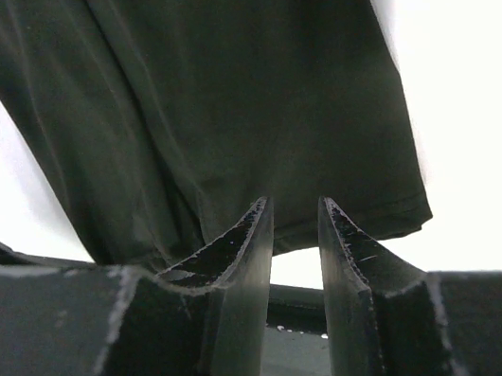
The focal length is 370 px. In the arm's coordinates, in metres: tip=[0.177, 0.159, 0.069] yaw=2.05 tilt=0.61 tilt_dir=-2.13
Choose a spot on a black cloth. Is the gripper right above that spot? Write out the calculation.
Black cloth: pixel (183, 77)
Going straight down, the gripper lands at: (327, 164)
Offset right in the image ≈ -0.080 m
Offset up in the image ≈ 0.041 m
Image right, in the arm's axes = (cos(yaw), sin(yaw)) = (cos(2.05), sin(2.05)) = (-0.461, 0.887)
Image up, in the arm's axes = (-sin(yaw), cos(yaw)) = (-0.887, -0.461)
Move = offset right × image right + offset up × image up = -0.080 × (-0.461, 0.887) + 0.041 × (-0.887, -0.461) = (0.001, -0.090) m
New position = tip + move = (0.177, 0.159) + (0.001, -0.090) = (0.178, 0.069) m
Length of the move = √(0.001² + (-0.090)²) = 0.090 m
Lined up (within 0.02 m)? 0.090 ≥ 0.02, so no
